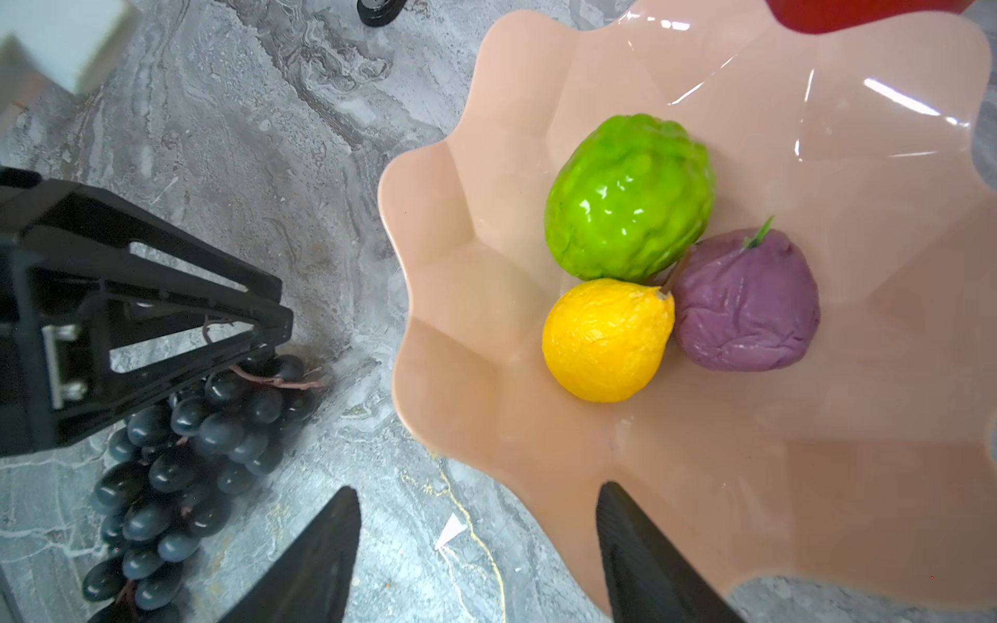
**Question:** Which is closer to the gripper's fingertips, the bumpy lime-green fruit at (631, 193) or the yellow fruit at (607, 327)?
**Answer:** The yellow fruit.

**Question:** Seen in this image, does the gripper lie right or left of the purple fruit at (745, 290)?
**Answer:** Left.

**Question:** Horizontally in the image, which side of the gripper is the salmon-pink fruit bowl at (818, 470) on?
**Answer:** Right.

